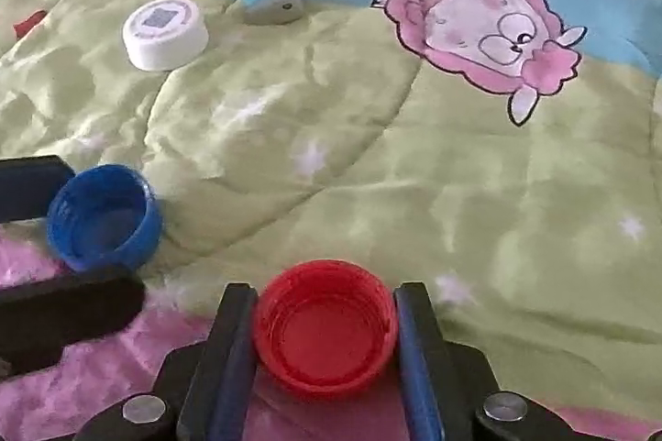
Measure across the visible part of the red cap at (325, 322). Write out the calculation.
Real size ≈ 3.0 cm
Endpoints: (325, 259), (325, 400)
Size in the image = 400 - 259 = 141 px
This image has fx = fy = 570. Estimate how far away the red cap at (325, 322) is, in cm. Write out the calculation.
Depth = focal length × real size / size in the image = 570 × 3.0 / 141 = 12.1 cm
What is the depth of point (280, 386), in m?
0.12
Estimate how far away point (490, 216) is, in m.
0.14
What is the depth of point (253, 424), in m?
0.11
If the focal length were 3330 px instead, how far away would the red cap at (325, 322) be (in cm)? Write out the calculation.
Depth = focal length × real size / size in the image = 3330 × 3.0 / 141 = 70.9 cm
